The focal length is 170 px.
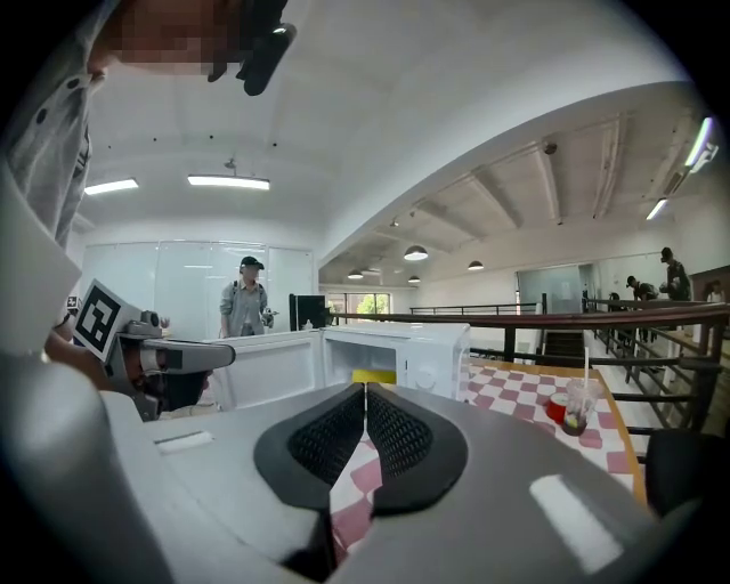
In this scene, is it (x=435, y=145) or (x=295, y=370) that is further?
(x=435, y=145)

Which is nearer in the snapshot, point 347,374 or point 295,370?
point 295,370

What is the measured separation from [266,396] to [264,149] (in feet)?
10.492

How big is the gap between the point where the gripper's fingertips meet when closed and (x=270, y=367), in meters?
0.475

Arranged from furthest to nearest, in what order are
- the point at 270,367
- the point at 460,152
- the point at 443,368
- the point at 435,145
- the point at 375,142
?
the point at 375,142 → the point at 435,145 → the point at 460,152 → the point at 270,367 → the point at 443,368

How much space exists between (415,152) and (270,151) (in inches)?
88.19

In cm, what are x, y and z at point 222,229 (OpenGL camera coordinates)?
(-255.8, 116.3, -245.5)

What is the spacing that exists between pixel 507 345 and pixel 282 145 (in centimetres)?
351.0

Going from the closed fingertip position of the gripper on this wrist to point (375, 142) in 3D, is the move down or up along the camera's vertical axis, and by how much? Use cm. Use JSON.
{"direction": "up", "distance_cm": 201.9}

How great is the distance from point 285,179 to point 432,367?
11.741 ft

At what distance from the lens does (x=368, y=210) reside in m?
1.995

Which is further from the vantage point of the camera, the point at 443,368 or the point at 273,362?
the point at 273,362

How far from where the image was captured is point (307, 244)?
3344mm

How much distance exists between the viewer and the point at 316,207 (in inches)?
134.28

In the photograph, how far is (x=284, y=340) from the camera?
0.490 m

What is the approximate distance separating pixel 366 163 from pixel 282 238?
206.4 centimetres

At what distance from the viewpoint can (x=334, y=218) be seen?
2906 mm

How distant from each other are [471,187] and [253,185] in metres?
3.986

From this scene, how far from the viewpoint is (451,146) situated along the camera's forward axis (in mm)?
1005

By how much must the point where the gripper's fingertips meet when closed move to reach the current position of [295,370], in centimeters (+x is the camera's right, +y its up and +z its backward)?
(-21.9, -19.1, -40.3)

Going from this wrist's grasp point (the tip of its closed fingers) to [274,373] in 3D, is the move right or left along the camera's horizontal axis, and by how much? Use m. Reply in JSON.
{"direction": "left", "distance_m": 0.270}

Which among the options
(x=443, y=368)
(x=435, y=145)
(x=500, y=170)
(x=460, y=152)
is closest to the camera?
(x=443, y=368)

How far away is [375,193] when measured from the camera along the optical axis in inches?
73.25

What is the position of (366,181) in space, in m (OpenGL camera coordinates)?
(0.009, 1.471, -2.009)

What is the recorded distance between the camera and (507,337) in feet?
2.763

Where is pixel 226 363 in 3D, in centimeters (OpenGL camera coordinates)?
(-17.7, -8.7, -17.5)

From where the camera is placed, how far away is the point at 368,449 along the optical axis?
0.315 meters
